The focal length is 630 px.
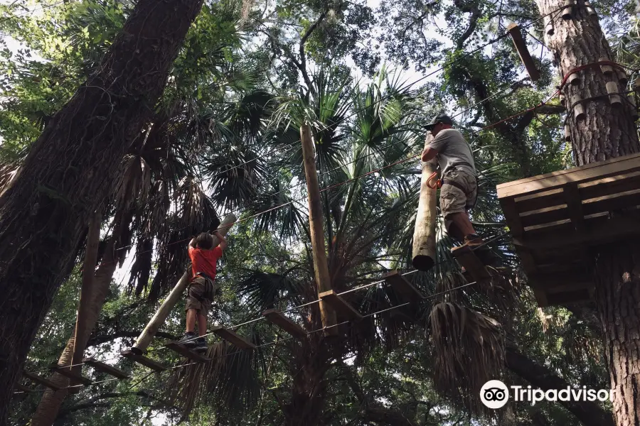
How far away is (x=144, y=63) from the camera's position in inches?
211

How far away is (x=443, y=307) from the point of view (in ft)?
24.1

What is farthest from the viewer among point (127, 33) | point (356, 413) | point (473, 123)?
point (473, 123)

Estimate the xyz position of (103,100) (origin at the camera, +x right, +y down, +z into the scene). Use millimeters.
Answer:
(-1695, -882, 4965)

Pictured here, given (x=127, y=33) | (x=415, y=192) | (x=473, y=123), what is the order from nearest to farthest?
(x=127, y=33) < (x=415, y=192) < (x=473, y=123)

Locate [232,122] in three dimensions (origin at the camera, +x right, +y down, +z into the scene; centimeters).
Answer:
(-152, -157, 1097)

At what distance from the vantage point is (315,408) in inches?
294

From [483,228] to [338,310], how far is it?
107 inches

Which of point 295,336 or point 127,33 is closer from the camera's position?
point 127,33

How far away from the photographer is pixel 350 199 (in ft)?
29.7

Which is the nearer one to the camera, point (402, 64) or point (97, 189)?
point (97, 189)

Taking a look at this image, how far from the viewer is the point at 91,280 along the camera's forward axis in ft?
24.7

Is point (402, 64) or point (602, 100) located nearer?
point (602, 100)

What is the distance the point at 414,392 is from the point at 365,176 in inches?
307

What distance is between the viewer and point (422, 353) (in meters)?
12.5

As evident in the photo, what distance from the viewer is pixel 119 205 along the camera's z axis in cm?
920

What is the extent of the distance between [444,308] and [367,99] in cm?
335

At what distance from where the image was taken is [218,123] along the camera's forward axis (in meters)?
10.5

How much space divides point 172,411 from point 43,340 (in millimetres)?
3508

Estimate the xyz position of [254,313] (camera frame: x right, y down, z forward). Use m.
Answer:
(-0.98, 1.52, 9.59)

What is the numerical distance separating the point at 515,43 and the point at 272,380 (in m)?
8.55

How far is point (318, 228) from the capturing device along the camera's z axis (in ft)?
22.8

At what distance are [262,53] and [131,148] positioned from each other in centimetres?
705
